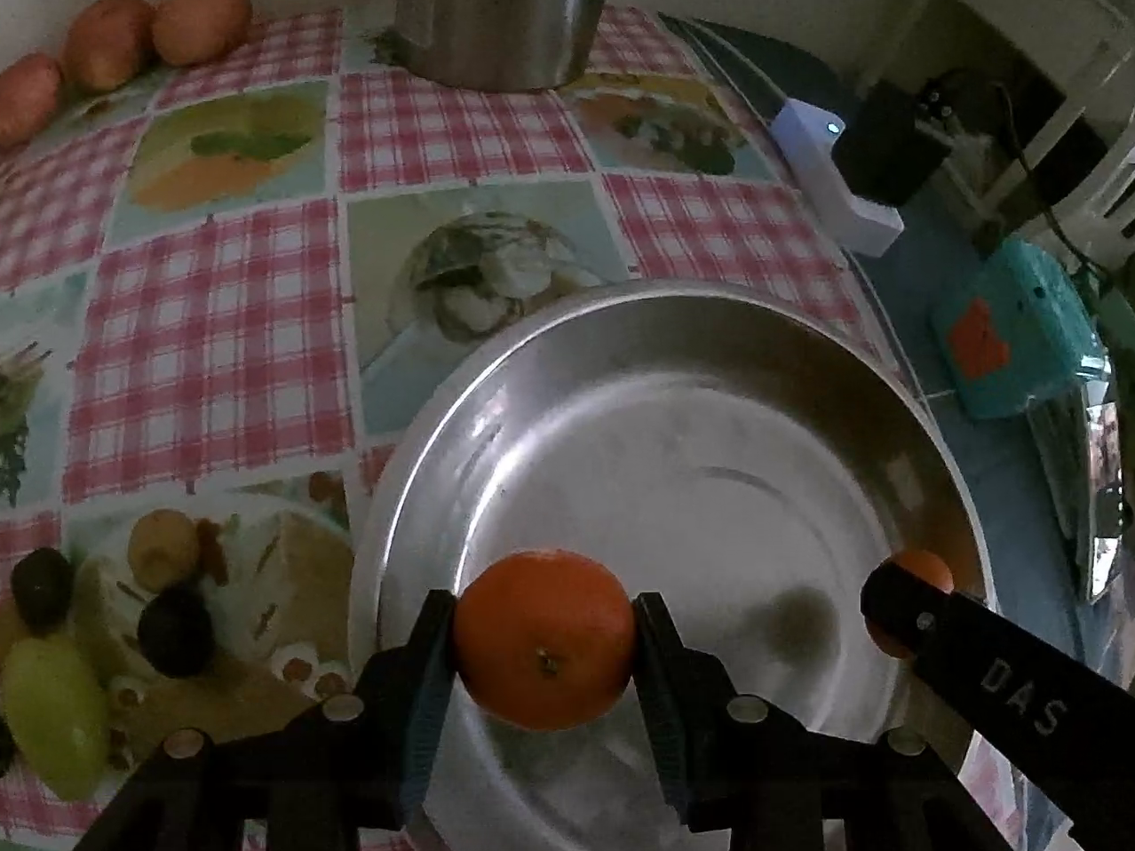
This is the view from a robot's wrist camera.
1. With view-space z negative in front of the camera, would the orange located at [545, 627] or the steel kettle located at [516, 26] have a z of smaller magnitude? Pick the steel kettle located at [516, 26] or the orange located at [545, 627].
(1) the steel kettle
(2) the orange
2
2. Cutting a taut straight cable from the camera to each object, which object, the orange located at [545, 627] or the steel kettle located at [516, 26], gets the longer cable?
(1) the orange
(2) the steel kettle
2
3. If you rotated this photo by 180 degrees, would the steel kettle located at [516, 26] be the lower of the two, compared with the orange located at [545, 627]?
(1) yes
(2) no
1
